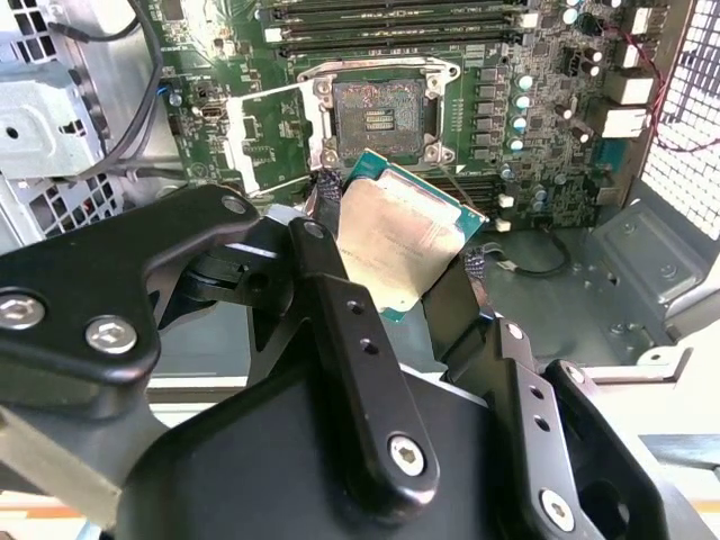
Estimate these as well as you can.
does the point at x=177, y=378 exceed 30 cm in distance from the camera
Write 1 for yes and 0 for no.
0
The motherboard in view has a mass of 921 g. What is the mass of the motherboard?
921 g
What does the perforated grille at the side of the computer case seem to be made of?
It seems to be made of metal.
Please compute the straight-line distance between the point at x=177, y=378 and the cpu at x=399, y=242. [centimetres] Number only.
15.2
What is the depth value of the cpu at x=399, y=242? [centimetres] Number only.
14.5
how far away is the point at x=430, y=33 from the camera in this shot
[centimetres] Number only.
26.6
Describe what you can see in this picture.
A black robotic gripper is holding a computer processor near the open socket of a green motherboard inside a metal computer case.
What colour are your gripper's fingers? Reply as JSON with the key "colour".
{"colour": "black"}
